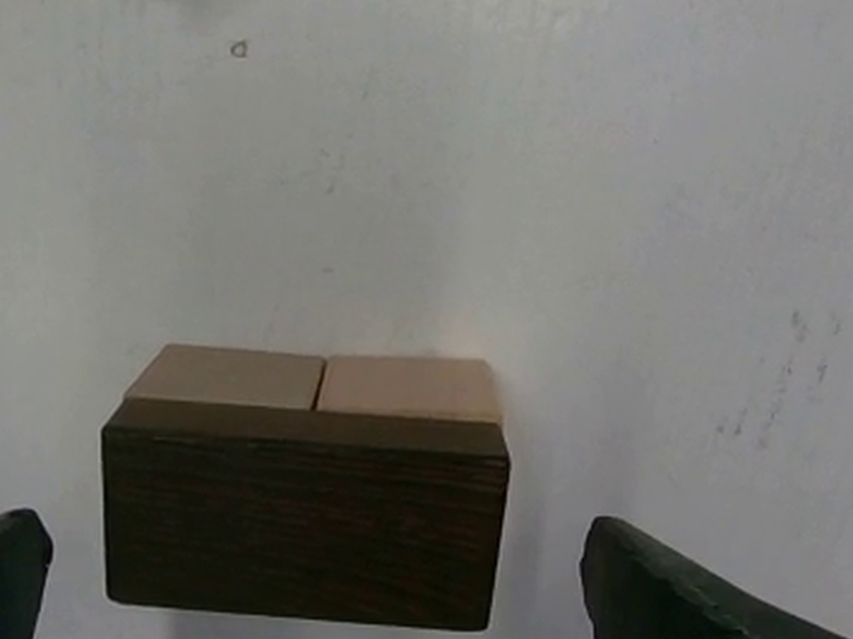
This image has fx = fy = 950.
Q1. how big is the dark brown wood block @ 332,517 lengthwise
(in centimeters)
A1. 5.9

